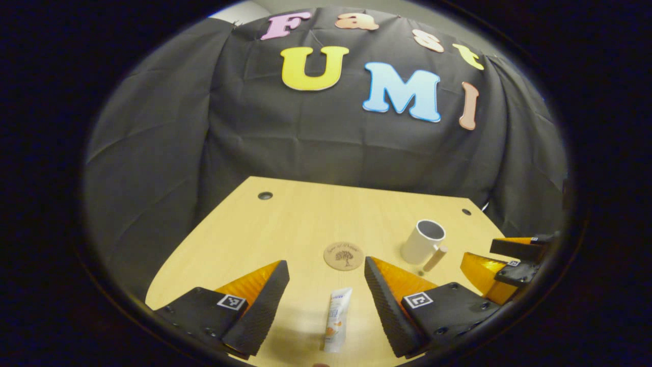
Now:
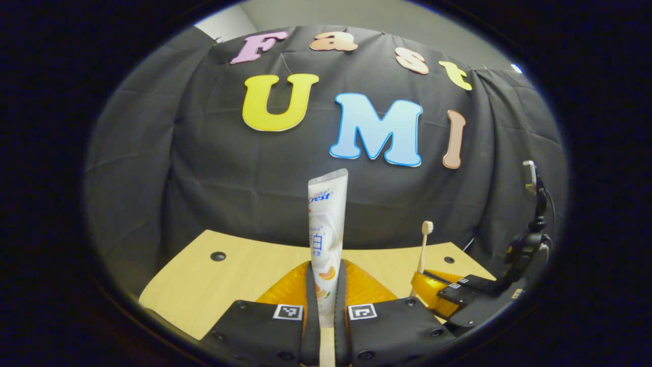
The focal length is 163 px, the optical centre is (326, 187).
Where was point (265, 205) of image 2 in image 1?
[306, 152]
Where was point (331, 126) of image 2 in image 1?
[363, 87]
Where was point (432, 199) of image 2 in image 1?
[451, 152]
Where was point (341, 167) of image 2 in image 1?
[372, 118]
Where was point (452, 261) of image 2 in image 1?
[469, 213]
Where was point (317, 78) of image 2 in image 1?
[347, 50]
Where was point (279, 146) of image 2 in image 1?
[319, 102]
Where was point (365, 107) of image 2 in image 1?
[391, 73]
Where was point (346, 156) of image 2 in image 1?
[377, 109]
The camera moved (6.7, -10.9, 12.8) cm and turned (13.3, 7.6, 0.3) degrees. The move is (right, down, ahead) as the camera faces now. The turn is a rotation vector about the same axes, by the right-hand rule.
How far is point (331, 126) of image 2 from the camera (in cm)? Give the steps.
In image 1: (363, 87)
Lens distortion: too large to triangulate
Estimated depth ≈ 69.5 cm
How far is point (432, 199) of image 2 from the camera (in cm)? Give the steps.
In image 1: (451, 152)
Lens distortion: too large to triangulate
Estimated depth ≈ 71.7 cm
